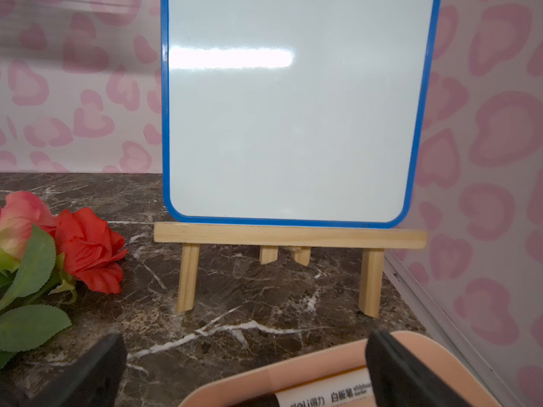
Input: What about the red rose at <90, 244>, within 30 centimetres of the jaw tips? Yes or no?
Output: yes
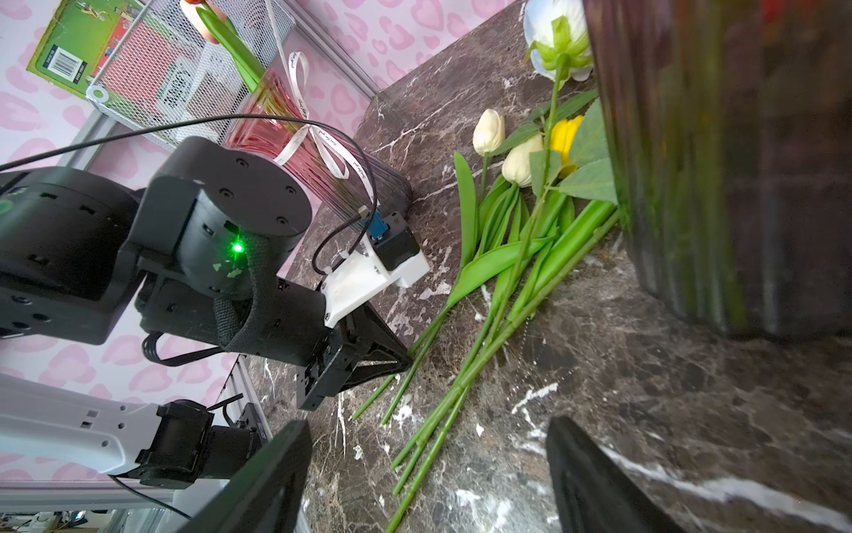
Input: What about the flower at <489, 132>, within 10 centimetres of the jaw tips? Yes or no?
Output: no
